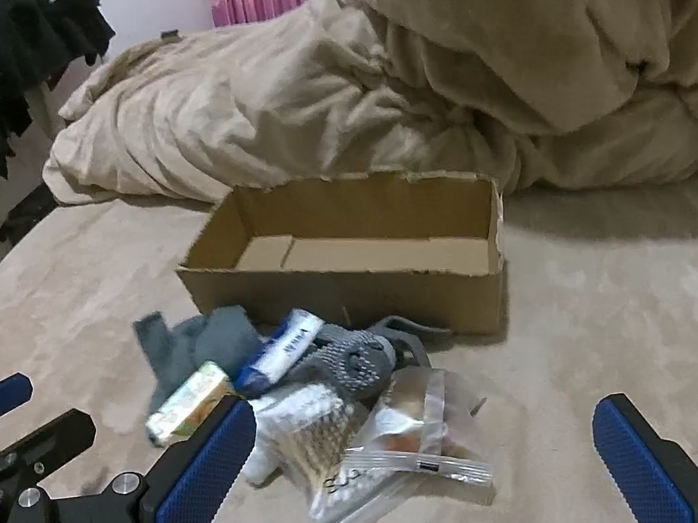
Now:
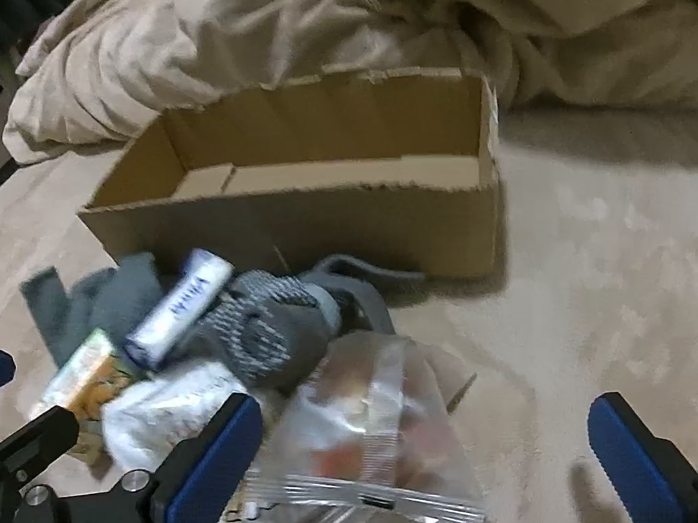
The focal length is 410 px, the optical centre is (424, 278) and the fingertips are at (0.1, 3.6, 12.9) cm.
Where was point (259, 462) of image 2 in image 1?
[351, 445]
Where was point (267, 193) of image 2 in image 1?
[346, 272]
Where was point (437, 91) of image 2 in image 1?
[458, 189]
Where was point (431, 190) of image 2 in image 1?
[458, 275]
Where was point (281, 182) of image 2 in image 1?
[347, 260]
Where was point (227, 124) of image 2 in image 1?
[289, 203]
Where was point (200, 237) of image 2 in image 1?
[287, 298]
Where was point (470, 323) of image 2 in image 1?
[481, 362]
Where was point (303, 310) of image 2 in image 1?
[377, 351]
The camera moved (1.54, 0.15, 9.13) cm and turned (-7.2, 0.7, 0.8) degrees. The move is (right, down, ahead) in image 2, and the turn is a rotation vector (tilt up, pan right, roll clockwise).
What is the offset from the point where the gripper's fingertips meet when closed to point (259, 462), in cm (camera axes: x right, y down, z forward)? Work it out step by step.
In image 1: (351, 445)
Lens distortion: too large to triangulate
Estimated depth ≈ 12.2 cm
Right of the camera ≈ -5.7 cm
Down from the camera ≈ 6.3 cm
Offset = (right, down, depth) − fingertips = (-5.7, 6.3, 12.2) − (0.1, 3.6, 12.9) = (-5.8, 2.7, -0.7) cm
Is that point where the fingertips would close? no
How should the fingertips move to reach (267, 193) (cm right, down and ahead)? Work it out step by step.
In image 1: (346, 272)
Lens distortion: too large to triangulate
Estimated depth ≈ 16.9 cm
Right of the camera ≈ -7.0 cm
Down from the camera ≈ -3.8 cm
Offset = (right, down, depth) − fingertips = (-7.0, -3.8, 16.9) − (0.1, 3.6, 12.9) = (-7.1, -7.4, 4.0) cm
Is that point where the fingertips would close? no
